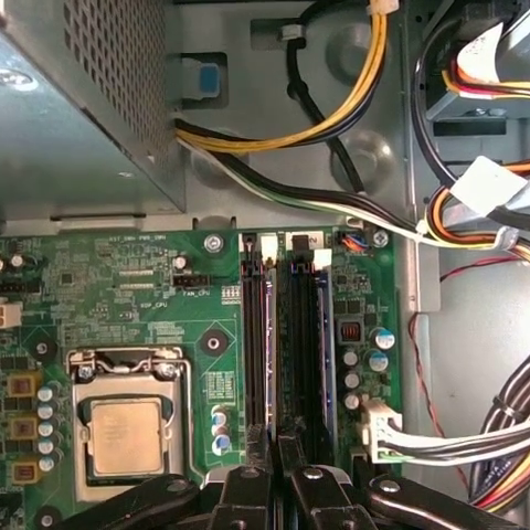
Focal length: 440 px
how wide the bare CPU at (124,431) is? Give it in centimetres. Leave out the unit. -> 3.1
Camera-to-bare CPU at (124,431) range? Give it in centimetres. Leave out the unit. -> 18.5
